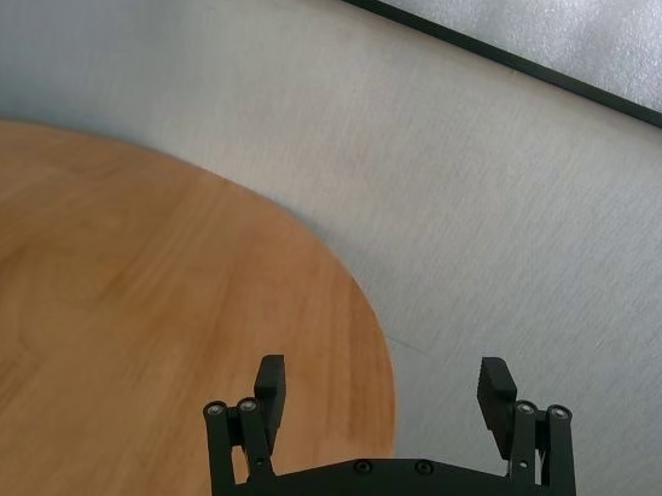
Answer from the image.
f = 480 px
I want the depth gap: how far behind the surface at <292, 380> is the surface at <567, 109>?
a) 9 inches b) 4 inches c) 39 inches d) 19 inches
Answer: b)
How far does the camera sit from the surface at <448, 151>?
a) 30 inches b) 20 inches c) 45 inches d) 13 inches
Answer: b)
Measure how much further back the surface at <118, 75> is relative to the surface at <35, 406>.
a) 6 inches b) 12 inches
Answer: b)
